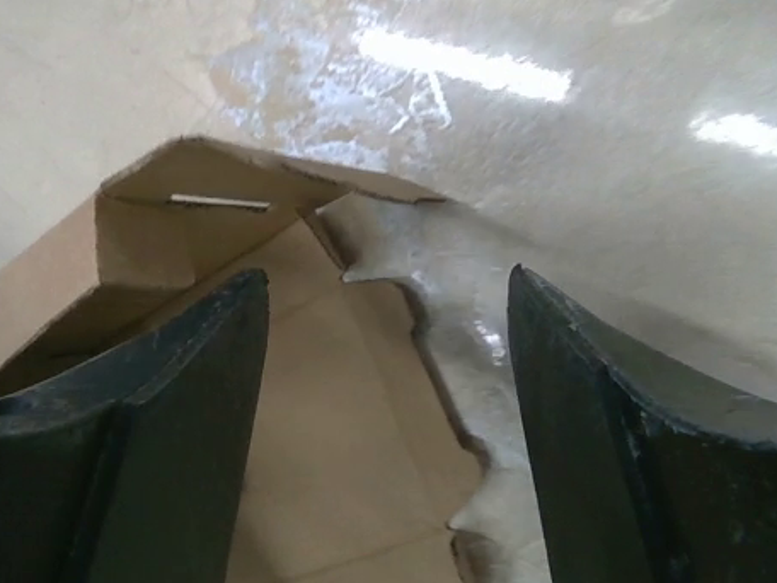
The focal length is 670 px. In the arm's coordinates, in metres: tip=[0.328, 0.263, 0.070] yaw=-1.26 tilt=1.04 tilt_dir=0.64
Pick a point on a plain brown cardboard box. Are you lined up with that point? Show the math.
Plain brown cardboard box: at (360, 473)
Spot straight below the gripper: (475, 275)
Error right in the image ≈ -0.042 m
Error up in the image ≈ -0.064 m
Image right, in the arm's axes = (cos(yaw), sin(yaw)) = (cos(-1.26), sin(-1.26)) = (0.306, -0.952)
Image up, in the arm's axes = (-sin(yaw), cos(yaw)) = (0.952, 0.306)
Move = error right × image right + error up × image up = -0.042 × (0.306, -0.952) + (-0.064) × (0.952, 0.306) = (-0.074, 0.020) m
New position = tip + move = (0.328, 0.263) + (-0.074, 0.020) = (0.254, 0.283) m
Length of the move = √((-0.074)² + 0.020²) = 0.077 m
Lined up (within 0.02 m)? 0.077 ≥ 0.02, so no
